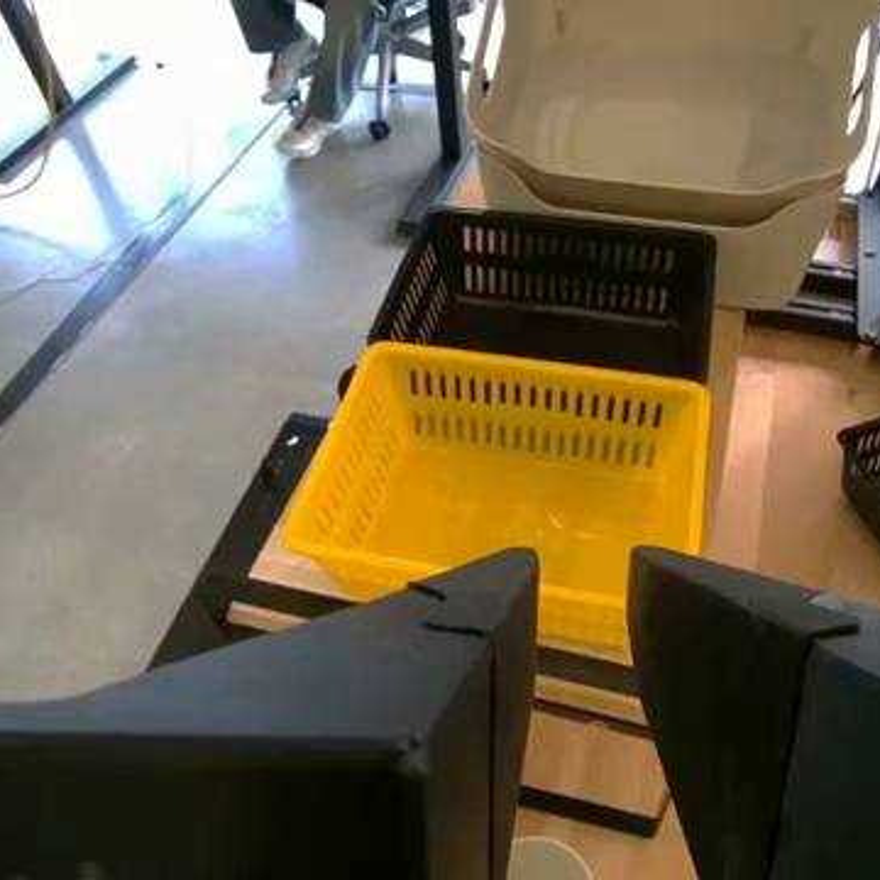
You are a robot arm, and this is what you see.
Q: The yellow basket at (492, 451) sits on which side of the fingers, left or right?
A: Left.
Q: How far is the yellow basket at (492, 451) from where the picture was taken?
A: 39.3 cm.
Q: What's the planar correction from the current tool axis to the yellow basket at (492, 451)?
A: Left 2.1 cm, down 8.0 cm.
